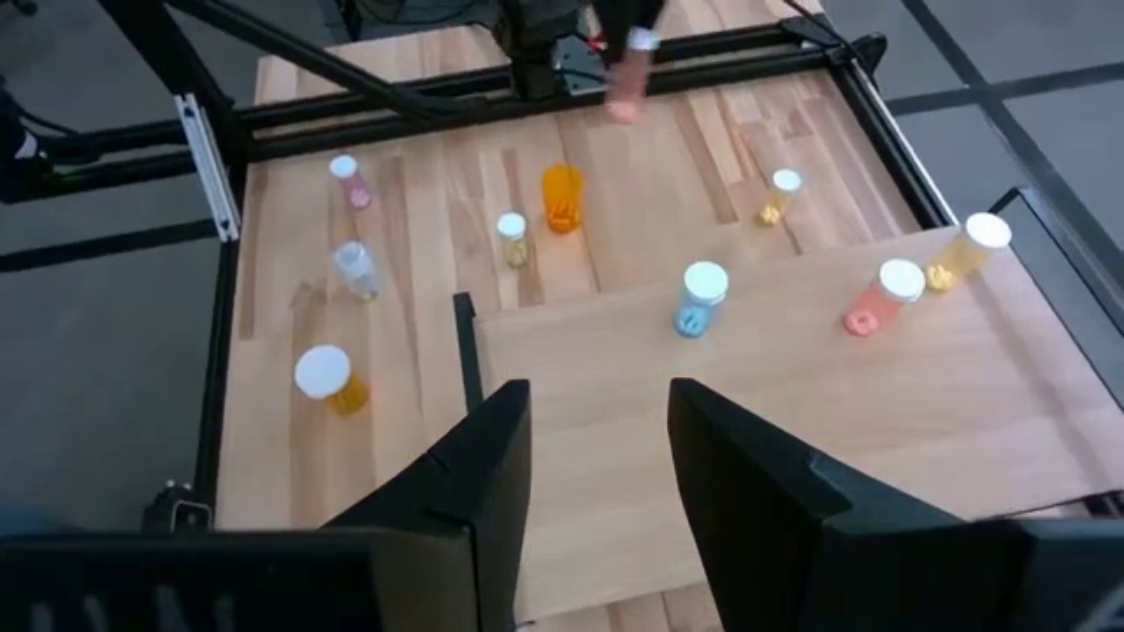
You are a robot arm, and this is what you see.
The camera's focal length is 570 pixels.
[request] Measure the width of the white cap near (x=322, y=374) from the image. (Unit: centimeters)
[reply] 4.5
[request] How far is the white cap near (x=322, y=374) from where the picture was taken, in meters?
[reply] 0.481
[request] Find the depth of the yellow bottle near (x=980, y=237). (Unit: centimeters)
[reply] 35.2
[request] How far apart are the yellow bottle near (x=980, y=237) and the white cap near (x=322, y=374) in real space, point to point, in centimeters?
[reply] 49.0
